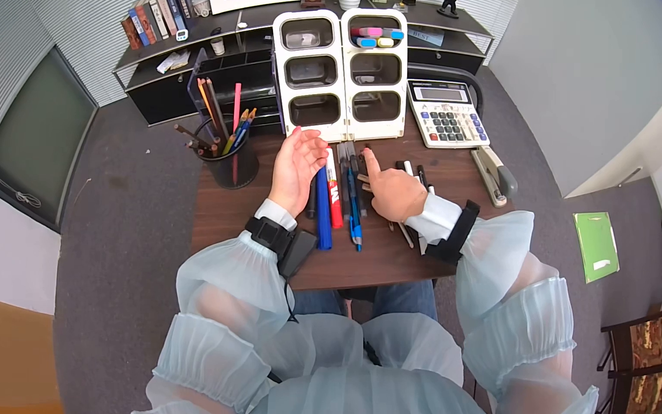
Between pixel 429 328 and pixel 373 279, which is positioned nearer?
pixel 373 279

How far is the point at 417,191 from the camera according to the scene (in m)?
0.338

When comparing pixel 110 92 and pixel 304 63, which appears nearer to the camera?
pixel 304 63

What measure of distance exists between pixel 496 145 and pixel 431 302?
1.320 meters

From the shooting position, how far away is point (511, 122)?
147.5cm

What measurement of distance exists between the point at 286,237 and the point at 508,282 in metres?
0.287

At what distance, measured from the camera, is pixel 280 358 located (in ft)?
1.574

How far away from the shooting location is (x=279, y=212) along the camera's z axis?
347 mm

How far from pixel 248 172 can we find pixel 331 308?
1.245ft

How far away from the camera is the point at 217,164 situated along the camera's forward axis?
1.300 ft

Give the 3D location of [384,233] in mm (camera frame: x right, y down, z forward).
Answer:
(83, 41, 406)

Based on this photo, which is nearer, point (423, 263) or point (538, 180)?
point (423, 263)

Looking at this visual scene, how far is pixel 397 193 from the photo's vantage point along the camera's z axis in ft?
1.140

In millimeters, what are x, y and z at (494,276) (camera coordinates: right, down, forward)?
(184, 76, 251)

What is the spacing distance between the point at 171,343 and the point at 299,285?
197 mm

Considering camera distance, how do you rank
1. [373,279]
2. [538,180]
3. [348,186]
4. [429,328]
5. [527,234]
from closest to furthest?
[527,234] → [373,279] → [348,186] → [429,328] → [538,180]

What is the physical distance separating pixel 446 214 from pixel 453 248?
0.043 m

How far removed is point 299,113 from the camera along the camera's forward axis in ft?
1.493

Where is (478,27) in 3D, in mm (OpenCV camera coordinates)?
(879, -1036, 1110)

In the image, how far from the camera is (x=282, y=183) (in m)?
0.345

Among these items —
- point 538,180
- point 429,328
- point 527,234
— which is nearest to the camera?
point 527,234

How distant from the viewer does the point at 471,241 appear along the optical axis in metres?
0.282

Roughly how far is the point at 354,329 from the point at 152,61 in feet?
5.302
